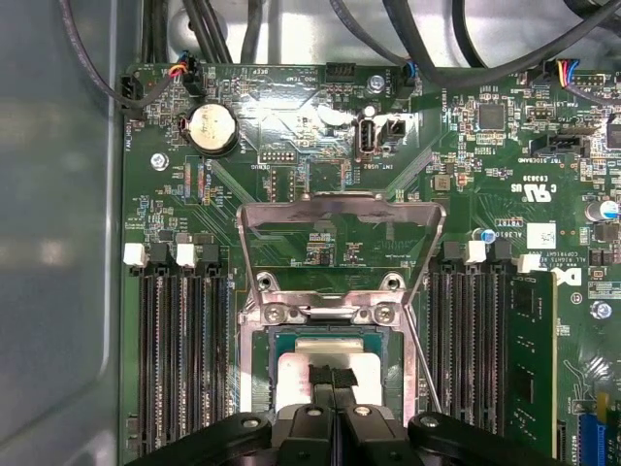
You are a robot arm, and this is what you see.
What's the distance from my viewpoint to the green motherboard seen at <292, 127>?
around 6.7 inches

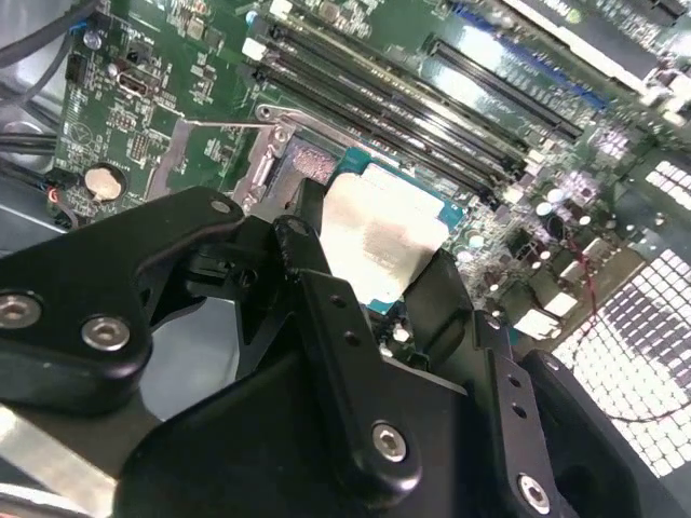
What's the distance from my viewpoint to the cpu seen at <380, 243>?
around 5.6 inches

